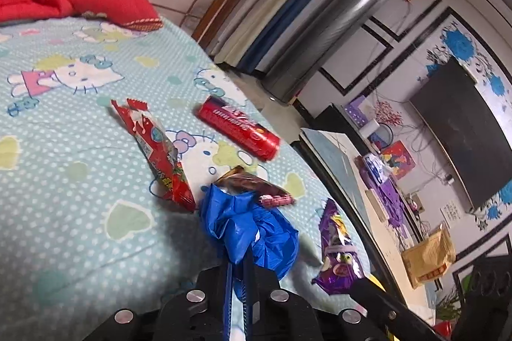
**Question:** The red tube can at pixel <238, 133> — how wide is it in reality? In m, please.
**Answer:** 0.032 meters

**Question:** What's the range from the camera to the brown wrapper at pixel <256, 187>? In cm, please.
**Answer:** 15.1 centimeters

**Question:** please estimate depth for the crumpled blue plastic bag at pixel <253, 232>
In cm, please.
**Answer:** 12.3 centimeters

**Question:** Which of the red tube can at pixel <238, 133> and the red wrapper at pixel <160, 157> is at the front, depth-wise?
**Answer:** The red wrapper

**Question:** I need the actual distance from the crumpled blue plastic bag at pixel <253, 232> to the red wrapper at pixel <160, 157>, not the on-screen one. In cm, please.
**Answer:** 8.4 centimeters

